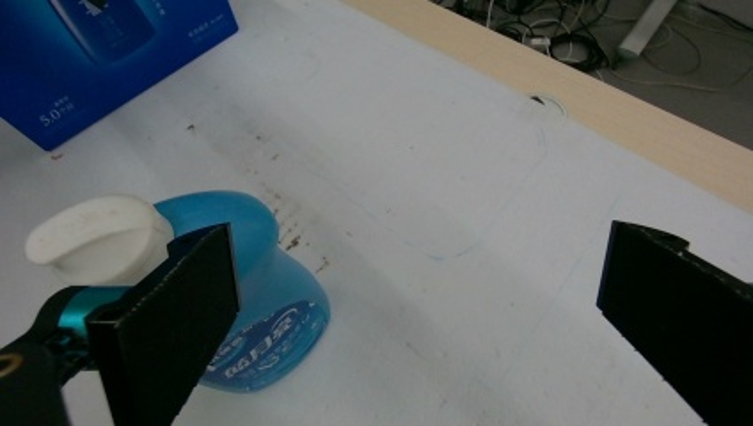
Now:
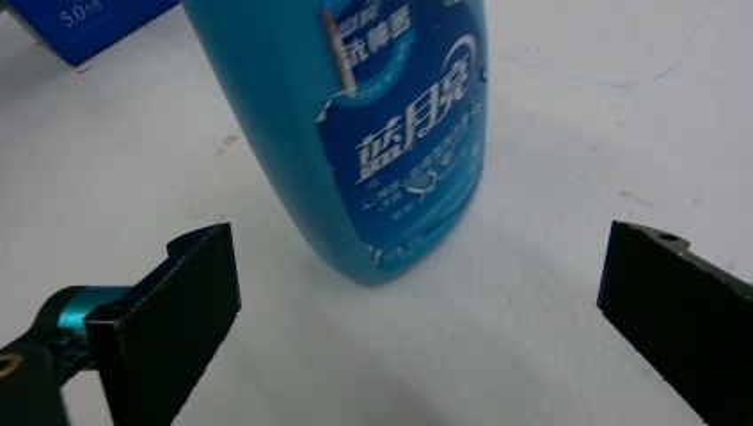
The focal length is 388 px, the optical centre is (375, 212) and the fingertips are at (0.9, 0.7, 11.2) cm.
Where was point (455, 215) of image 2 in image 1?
[302, 356]
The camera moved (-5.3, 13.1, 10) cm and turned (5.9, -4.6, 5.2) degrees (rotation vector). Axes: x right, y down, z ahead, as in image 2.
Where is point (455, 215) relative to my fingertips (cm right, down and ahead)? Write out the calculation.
Match in image 1: (302, 356)
Lens distortion: small
Corrected for the turn = (302, 356) rotated by (-5.9, 4.6, -5.2) degrees = (347, 406)
Shift in y = 406 - 215 = 191 px
Pixels from centre = 406 - 212 = 194 px
Depth = (focal length × move down - pixels from centre × move ahead) / shift = (388 × 13.1 - 194 × 10) / 191 = (5082.8 - 1940) / 191 = 3142.8 / 191 = 16.5 cm
Right of the camera = (x - centre x) × depth / focal length = (455 - 375) × 16.5 / 388 = 3.4 cm
Down from the camera = (y - centre y) × depth / focal length = (215 - 212) × 16.5 / 388 = 0.1 cm
From the fingertips = (right, down, depth) - fingertips = (3.4, 0.1, 16.5) - (0.9, 0.7, 11.2) = (2.5, -0.6, 5.3) cm
If I closed now, would that point be between the fingertips? no
